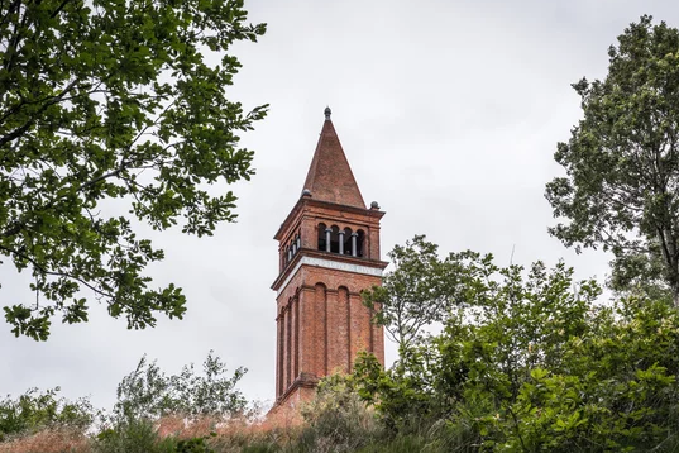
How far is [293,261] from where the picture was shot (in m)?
37.9

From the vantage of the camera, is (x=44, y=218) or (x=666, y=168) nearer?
(x=44, y=218)

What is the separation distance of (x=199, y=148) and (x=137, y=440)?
13.8ft

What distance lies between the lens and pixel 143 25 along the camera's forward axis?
5.75 meters

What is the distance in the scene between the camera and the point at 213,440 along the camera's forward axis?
9552mm

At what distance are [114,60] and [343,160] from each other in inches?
1465

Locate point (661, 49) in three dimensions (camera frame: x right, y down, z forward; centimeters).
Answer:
(772, -422, 1800)

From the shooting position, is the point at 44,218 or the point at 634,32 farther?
the point at 634,32

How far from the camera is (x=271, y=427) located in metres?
10.5

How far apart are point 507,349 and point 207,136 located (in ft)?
13.3

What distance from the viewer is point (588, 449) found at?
242 inches

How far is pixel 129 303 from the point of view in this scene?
6.53 m

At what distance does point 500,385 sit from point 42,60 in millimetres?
4907

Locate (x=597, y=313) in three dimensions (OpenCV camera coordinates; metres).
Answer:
(3.36, 1.13, 9.77)

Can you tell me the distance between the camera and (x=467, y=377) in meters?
8.03

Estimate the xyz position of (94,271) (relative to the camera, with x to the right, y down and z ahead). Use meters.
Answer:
(-2.15, 0.39, 6.63)

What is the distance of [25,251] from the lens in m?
6.72

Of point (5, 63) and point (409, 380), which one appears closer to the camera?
point (5, 63)

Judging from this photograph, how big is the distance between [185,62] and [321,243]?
3215 cm

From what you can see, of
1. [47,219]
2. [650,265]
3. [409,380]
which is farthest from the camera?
[650,265]

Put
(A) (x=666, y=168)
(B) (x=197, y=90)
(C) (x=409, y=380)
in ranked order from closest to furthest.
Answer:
1. (B) (x=197, y=90)
2. (C) (x=409, y=380)
3. (A) (x=666, y=168)

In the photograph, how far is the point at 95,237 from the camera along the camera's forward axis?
622 cm

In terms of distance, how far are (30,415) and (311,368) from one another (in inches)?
720
